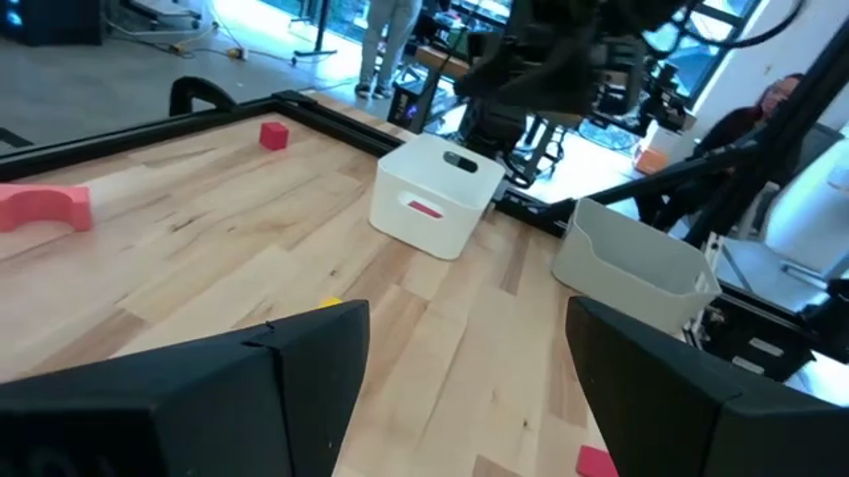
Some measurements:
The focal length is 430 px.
I want to know the distance between the gripper fingertips and the orange block at column 31, row 203. Use millimetres. Roughly is fine.
=> About 438 millimeters.
